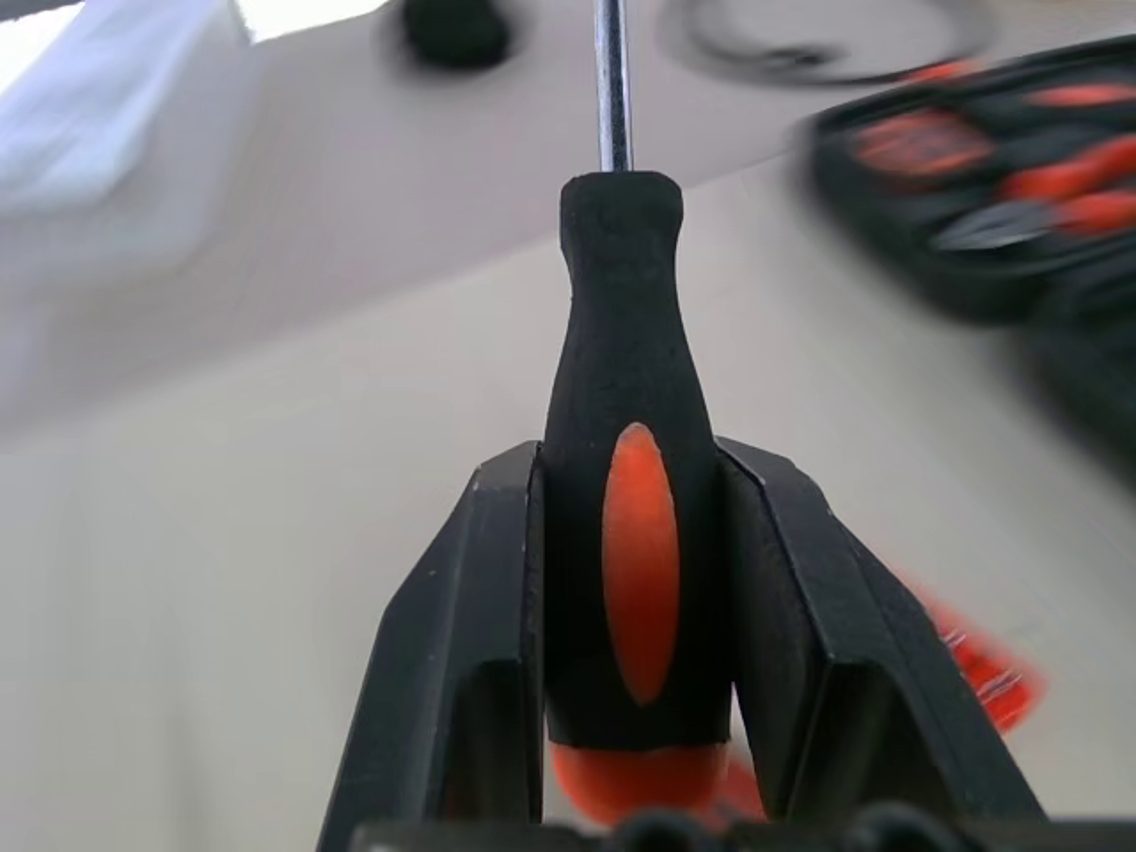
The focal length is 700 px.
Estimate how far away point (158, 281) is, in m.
0.300
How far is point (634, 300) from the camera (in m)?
0.087
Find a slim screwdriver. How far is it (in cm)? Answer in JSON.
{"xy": [629, 513], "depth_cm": 7.7}
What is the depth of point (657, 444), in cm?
8.0
